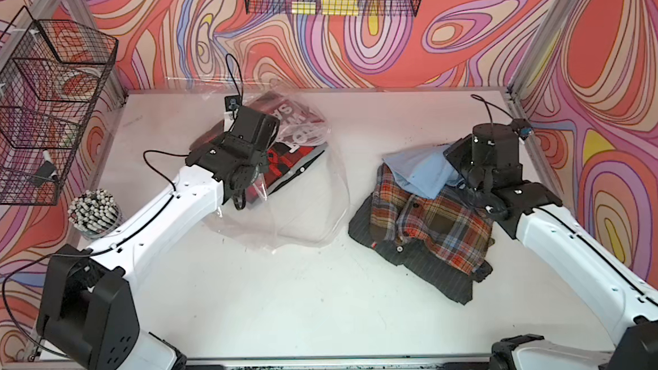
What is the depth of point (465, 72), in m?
1.240
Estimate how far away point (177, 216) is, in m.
0.502
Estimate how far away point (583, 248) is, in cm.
50.5
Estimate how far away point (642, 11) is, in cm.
80.8
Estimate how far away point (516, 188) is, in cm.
60.9
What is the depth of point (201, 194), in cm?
53.8
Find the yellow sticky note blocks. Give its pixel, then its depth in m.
(337, 3), 0.840 m
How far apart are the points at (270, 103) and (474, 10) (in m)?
0.586
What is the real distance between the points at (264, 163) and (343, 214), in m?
0.274
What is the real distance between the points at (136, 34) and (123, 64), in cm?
11.8
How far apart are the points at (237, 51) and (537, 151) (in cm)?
88.0
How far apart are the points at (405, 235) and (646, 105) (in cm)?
52.6
